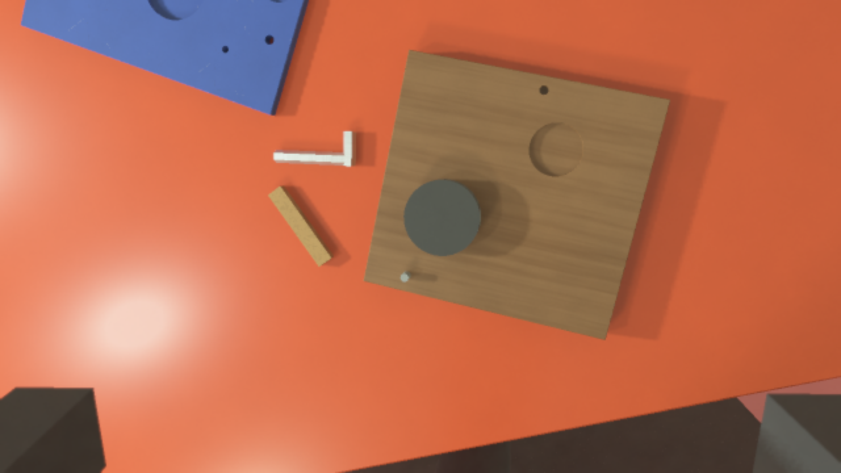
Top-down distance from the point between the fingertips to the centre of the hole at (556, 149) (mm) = 64
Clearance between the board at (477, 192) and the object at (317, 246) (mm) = 29
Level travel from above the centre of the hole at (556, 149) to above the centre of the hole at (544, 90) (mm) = 39
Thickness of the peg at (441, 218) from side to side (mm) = 50
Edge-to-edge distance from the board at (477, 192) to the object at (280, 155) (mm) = 24
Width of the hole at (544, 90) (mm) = 6
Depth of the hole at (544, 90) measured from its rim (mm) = 6
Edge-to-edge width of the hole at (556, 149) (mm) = 35
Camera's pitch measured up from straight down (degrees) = 12
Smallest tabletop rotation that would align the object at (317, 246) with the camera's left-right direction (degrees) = 54
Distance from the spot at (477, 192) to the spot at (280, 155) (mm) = 144
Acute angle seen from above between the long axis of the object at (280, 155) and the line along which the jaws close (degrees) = 2
